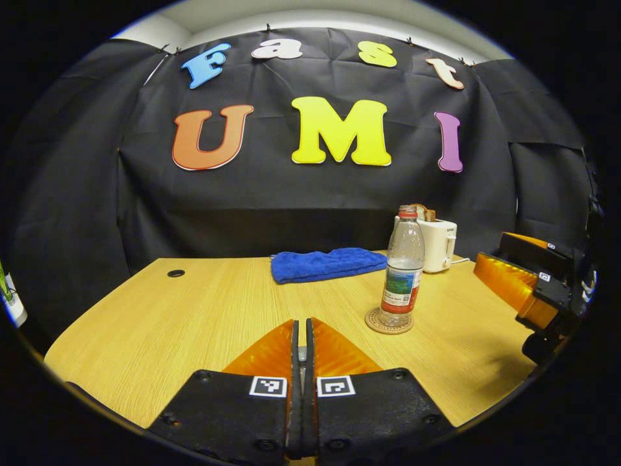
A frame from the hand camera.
Which is further into the scene, the surface at (191, 290) or the surface at (246, 180)? surface at (246, 180)
The surface at (331, 283) — depth? (in centimetres) 50.3
Judge whether the surface at (389, 206) lies more than 100 cm away from the camera. No
how far is it the surface at (191, 290) to the surface at (389, 206)
(in centimetres) 67.5
Is the gap between the camera and the surface at (168, 142) smaller than 130 cm? Yes
Along the viewing direction, how far away is the surface at (409, 201)? (in centimetres) 69.0
Report the depth value at the surface at (233, 115). (in centimetres) 59.9
Not the pixel distance, the real one: how far is the surface at (409, 201) from the surface at (233, 115)? (in centimetres) 73.4
